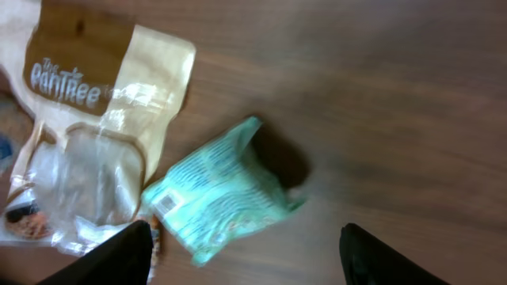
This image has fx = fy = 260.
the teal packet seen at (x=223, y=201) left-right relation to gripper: left
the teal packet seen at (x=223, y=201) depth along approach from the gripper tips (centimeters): 7.1
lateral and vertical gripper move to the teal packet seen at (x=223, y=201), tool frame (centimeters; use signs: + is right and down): [-2.0, 3.9]
